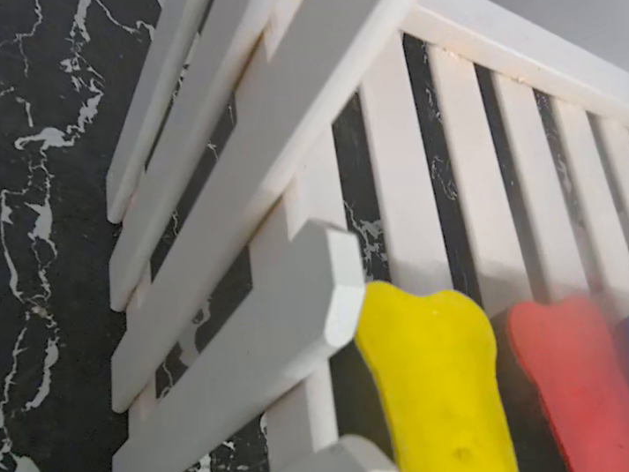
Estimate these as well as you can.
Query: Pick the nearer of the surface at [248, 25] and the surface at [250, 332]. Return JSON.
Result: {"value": "surface at [250, 332]"}
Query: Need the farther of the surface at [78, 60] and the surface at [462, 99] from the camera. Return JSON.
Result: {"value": "surface at [78, 60]"}
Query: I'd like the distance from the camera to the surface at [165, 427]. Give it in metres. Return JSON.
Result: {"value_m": 0.163}
